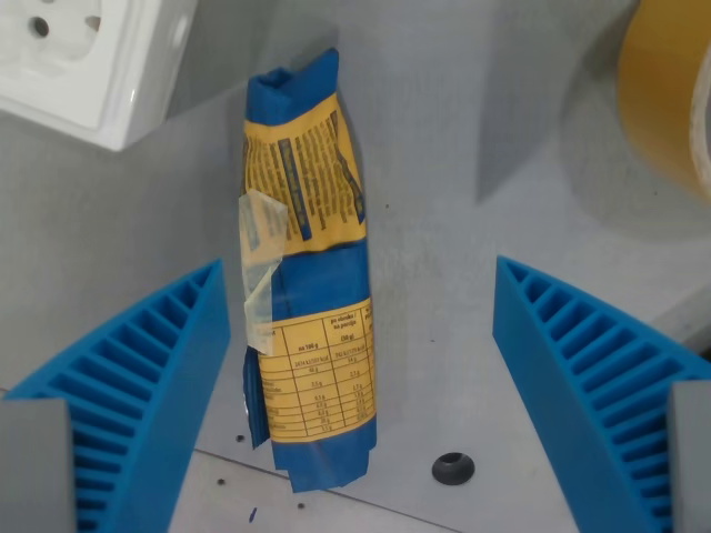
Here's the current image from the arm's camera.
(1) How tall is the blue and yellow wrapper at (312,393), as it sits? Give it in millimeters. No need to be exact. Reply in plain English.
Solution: It stands 32 mm high.
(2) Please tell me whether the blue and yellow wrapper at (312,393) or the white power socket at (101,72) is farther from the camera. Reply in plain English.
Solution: The blue and yellow wrapper, it's more distant.
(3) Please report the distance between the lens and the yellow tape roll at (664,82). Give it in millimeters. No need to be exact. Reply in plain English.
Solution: I'd say 186 mm.
